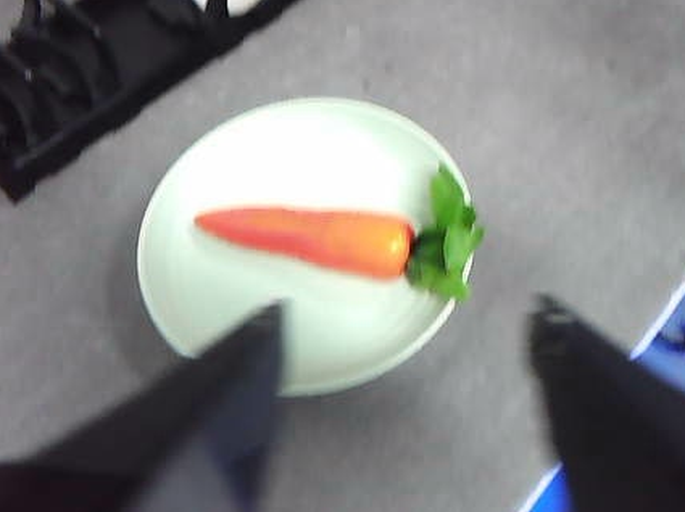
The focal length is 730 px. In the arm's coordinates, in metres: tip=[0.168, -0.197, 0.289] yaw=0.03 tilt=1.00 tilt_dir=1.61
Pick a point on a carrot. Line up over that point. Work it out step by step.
Carrot: pixel (360, 243)
Going straight down, the gripper lands: below the image
Offset right in the image ≈ -0.037 m
Offset up in the image ≈ 0.176 m
Image right, in the arm's axes = (cos(yaw), sin(yaw)) = (cos(0.03), sin(0.03)) = (1.000, 0.030)
Image up, in the arm's axes = (-sin(yaw), cos(yaw)) = (-0.030, 1.000)
Move = offset right × image right + offset up × image up = -0.037 × (1.000, 0.030) + 0.176 × (-0.030, 1.000) = (-0.042, 0.175) m
Target = tip + move = (0.168, -0.197) + (-0.042, 0.175) = (0.126, -0.022) m
Distance to move = √((-0.042)² + 0.175²) = 0.180 m
Already lined up (within 0.02 m)? 0.180 ≥ 0.02, so no
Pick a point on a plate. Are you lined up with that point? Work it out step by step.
Plate: pixel (318, 152)
Going straight down, the gripper lands: below the image
Offset right in the image ≈ -0.068 m
Offset up in the image ≈ 0.254 m
Image right, in the arm's axes = (cos(yaw), sin(yaw)) = (cos(0.03), sin(0.03)) = (1.000, 0.030)
Image up, in the arm's axes = (-sin(yaw), cos(yaw)) = (-0.030, 1.000)
Move = offset right × image right + offset up × image up = -0.068 × (1.000, 0.030) + 0.254 × (-0.030, 1.000) = (-0.076, 0.252) m
Target = tip + move = (0.168, -0.197) + (-0.076, 0.252) = (0.092, 0.055) m
Distance to move = √((-0.076)² + 0.252²) = 0.263 m
Lined up (within 0.02 m)? 0.263 ≥ 0.02, so no
